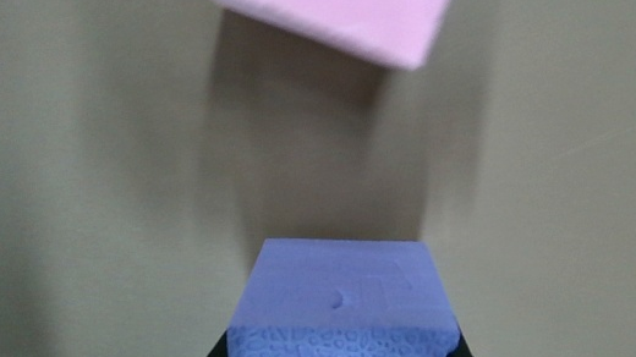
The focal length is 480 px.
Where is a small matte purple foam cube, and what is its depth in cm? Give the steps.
Position in the image: (343, 333)
Edge pixels: (229, 350), (451, 350)
Size in pixels = 451 - 229 = 222 px
Physical size ≈ 6.1 cm
Distance = focal length × physical size / size in pixels = 480 × 6.1 / 222 = 13.2 cm
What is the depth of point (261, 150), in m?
0.17
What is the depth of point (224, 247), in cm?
18.2
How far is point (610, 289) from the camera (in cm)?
20.7
